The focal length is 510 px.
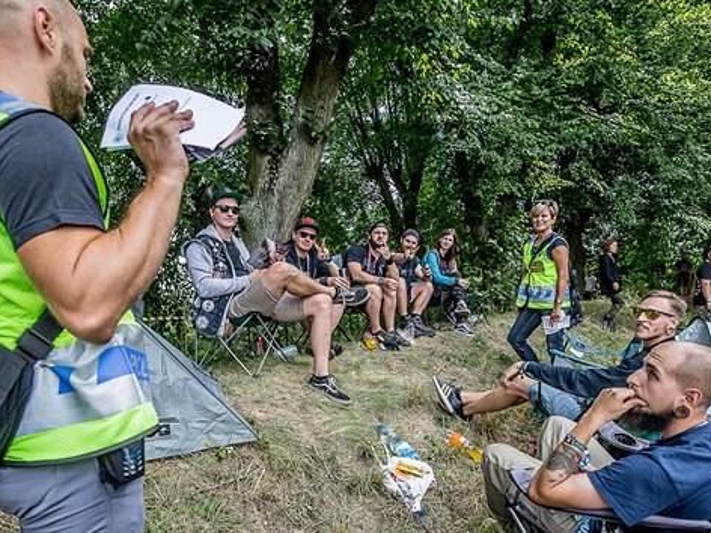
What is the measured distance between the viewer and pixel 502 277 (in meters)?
10.6

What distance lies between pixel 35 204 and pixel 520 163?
10430 millimetres

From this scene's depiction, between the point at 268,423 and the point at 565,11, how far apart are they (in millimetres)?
10792

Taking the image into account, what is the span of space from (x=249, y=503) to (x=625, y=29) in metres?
12.1

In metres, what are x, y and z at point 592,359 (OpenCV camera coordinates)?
(3.34, 1.31, 7.29)

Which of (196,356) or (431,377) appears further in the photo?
(431,377)

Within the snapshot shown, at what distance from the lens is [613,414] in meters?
2.49

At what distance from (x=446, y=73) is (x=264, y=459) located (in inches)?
239

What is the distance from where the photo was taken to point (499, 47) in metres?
11.8

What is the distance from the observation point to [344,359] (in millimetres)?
5651

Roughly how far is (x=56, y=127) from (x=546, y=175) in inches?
423

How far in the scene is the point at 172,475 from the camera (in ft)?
9.87

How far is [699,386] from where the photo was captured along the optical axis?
8.04ft

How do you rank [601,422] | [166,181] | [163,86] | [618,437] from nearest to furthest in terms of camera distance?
1. [166,181]
2. [163,86]
3. [601,422]
4. [618,437]

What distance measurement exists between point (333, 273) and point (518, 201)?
25.4 feet

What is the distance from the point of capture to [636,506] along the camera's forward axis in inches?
86.9

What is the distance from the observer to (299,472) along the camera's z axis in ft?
11.0

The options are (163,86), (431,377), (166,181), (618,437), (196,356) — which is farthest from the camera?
(431,377)

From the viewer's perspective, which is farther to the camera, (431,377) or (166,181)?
(431,377)

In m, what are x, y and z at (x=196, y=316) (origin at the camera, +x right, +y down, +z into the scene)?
(-1.41, 0.45, 4.48)

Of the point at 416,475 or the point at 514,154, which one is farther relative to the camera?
the point at 514,154

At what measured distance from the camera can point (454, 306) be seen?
8.25 m

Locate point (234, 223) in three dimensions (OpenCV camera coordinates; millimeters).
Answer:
(-1156, -408, 4819)
